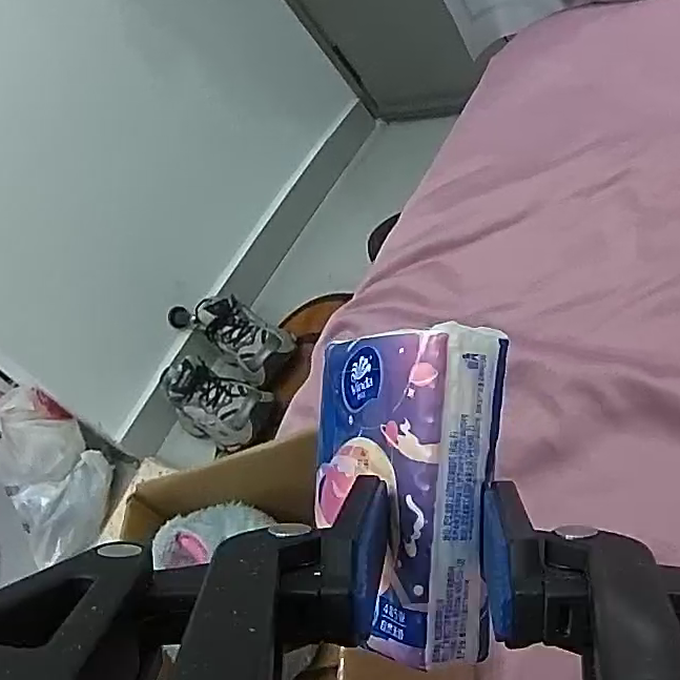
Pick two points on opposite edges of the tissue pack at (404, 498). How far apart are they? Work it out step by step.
Actual size ≈ 6.0 cm
Opposite edges: (394, 658), (416, 330)
Size in pixels = √((416 − 394)² + (658 − 330)²) = 329 px
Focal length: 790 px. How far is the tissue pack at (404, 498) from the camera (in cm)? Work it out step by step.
Depth = focal length × actual size ÷ size in pixels = 790 × 6.0 ÷ 329 = 14.4 cm
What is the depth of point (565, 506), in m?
0.346
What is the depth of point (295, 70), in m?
1.583
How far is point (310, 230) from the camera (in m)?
1.586
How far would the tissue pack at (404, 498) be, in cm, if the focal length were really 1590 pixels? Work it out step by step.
Depth = focal length × actual size ÷ size in pixels = 1590 × 6.0 ÷ 329 = 29.0 cm
